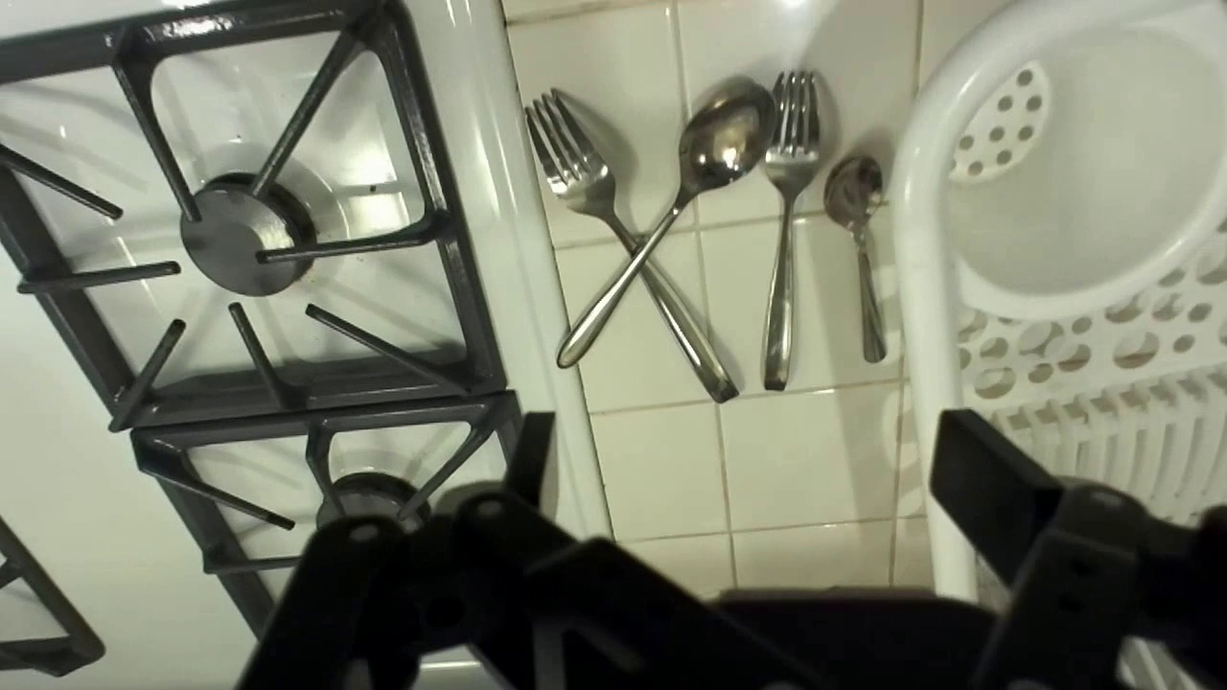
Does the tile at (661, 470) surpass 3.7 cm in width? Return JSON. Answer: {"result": true}
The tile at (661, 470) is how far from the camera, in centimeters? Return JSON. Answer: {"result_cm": 47.1}
